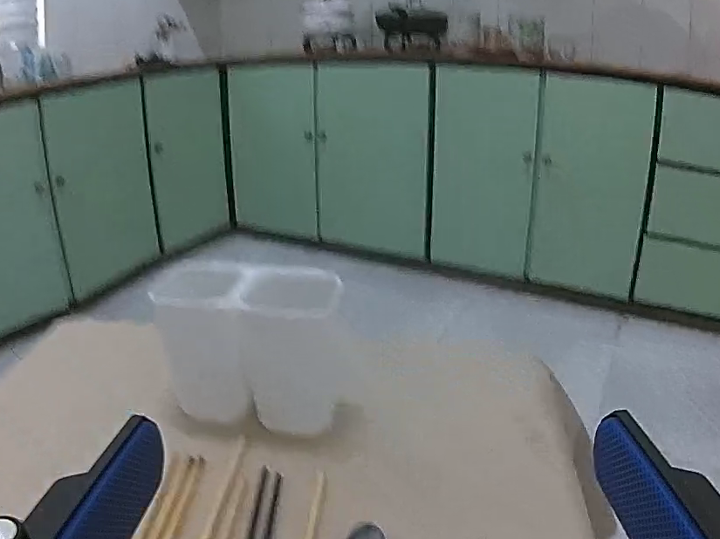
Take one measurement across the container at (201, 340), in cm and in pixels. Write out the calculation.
True size ~ 13.7 cm
Edge pixels: (199, 263), (200, 420)
Size in the image = sqrt((200 - 199)**2 + (420 - 263)**2) = 157 px
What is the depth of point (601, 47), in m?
1.860
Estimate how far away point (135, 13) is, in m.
2.161
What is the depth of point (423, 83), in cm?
171.2
